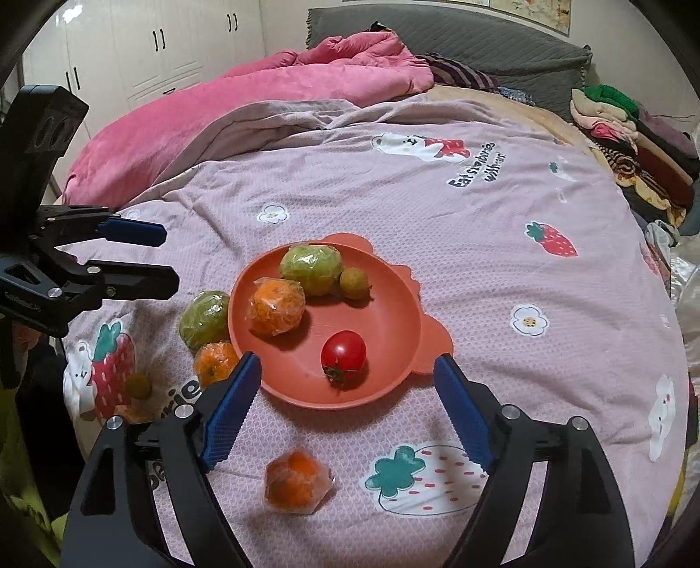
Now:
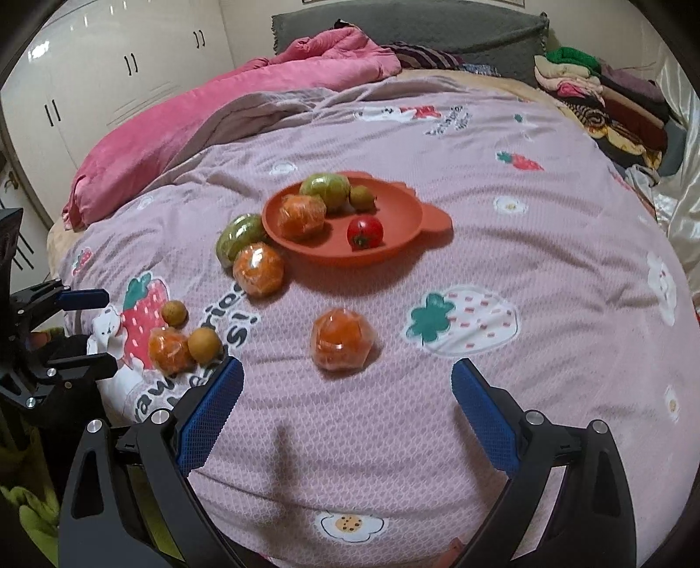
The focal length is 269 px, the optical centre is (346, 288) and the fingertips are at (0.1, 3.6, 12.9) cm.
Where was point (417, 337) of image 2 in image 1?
[375, 490]
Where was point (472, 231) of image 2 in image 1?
[474, 365]
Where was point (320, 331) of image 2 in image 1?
[270, 485]
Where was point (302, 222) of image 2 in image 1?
[272, 326]
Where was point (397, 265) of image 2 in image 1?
[374, 407]
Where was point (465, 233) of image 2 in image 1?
[466, 366]
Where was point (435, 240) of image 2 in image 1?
[426, 379]
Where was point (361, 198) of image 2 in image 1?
[352, 287]
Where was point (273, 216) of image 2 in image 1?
[240, 306]
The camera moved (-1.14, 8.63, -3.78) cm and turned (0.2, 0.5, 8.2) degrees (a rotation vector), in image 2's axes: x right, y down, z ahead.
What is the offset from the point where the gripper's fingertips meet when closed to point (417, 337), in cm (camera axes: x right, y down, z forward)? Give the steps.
Same point in image 1: (375, 490)
Lens distortion: too large to triangulate
Estimated depth ~ 16.2 cm
Right of the camera ~ 4.4 cm
Down from the camera ~ 3.1 cm
Offset = (right, down, depth) - fingertips = (4.4, 3.1, 16.2) - (0.1, 3.6, 12.9) = (4.3, -0.5, 3.3) cm
Would the fingertips close on that exact spot? no
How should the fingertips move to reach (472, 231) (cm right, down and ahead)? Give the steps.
Same point in image 1: (474, 365)
Lens distortion: too large to triangulate
Estimated depth ~ 20.1 cm
Right of the camera ~ 10.3 cm
Down from the camera ~ -4.6 cm
Offset = (right, down, depth) - fingertips = (10.3, -4.6, 20.1) - (0.1, 3.6, 12.9) = (10.2, -8.2, 7.2) cm
Would the fingertips close on that exact spot? no
